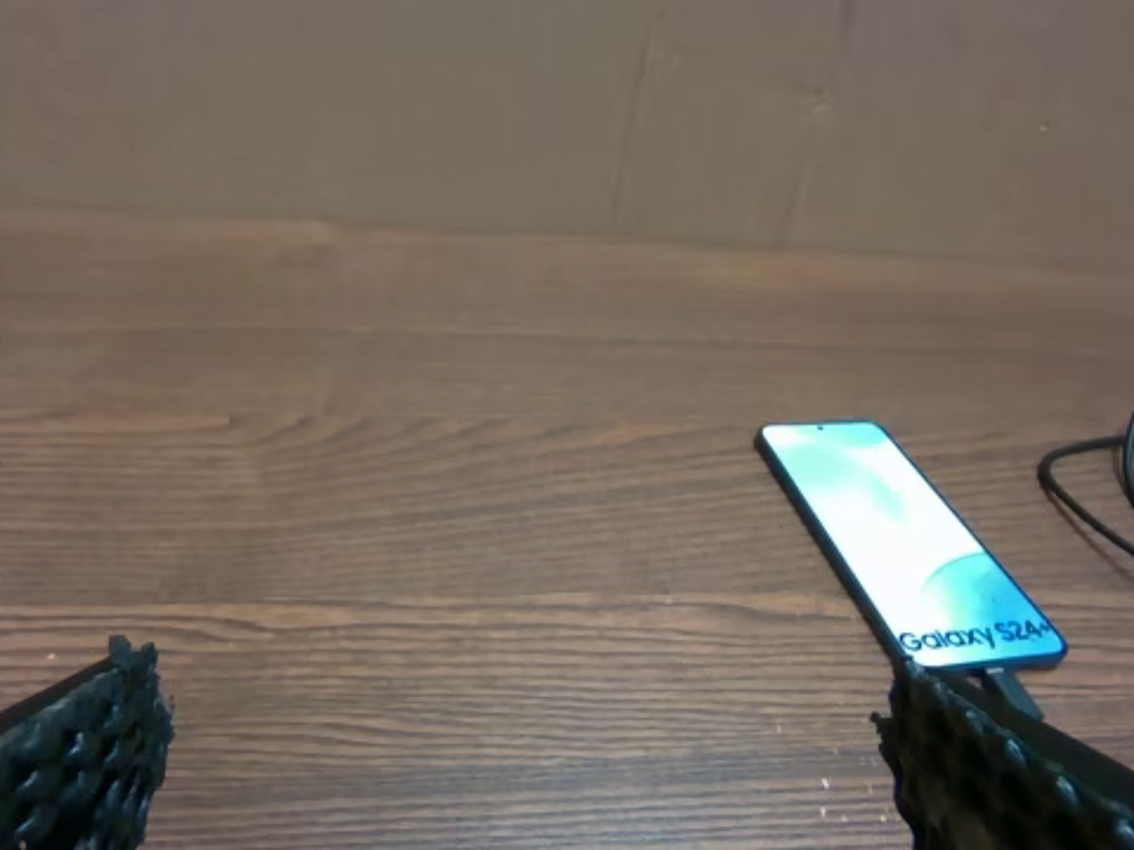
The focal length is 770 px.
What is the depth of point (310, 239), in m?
0.563
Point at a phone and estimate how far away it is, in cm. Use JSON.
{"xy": [943, 603], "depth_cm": 32.4}
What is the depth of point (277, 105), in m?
0.547
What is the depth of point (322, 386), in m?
0.417
